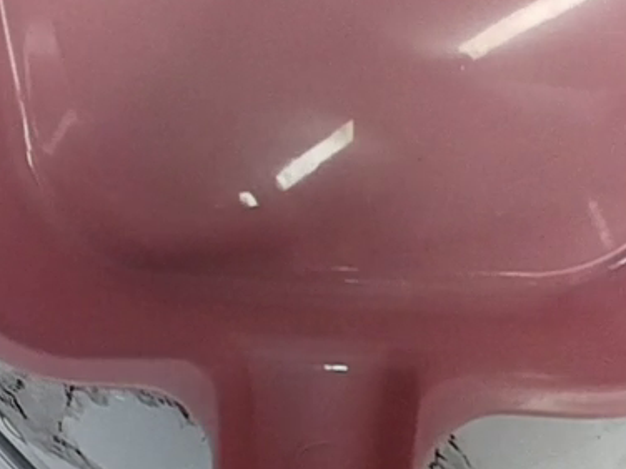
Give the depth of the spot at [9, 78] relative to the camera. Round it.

The distance from the camera to the spot at [9, 78] is 4 inches.

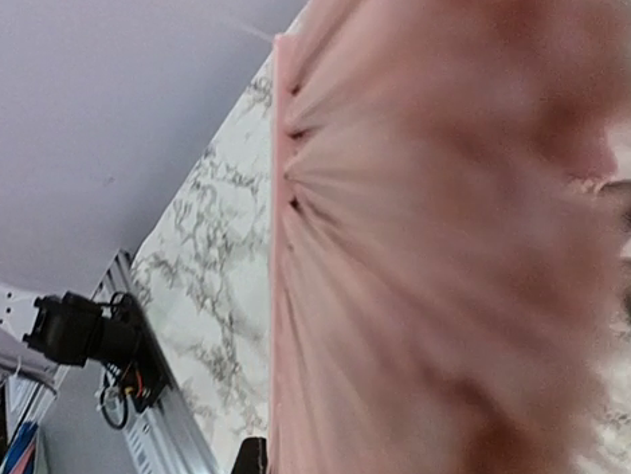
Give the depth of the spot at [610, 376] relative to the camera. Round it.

The distance from the camera to the spot at [610, 376] is 9 inches.

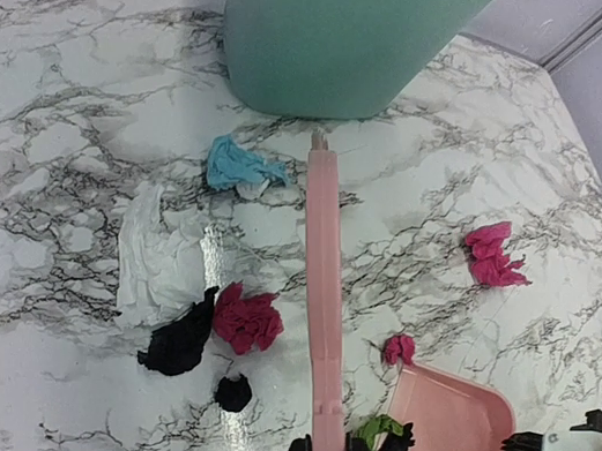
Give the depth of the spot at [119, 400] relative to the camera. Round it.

The distance from the camera to the spot at [119, 400] is 10 inches.

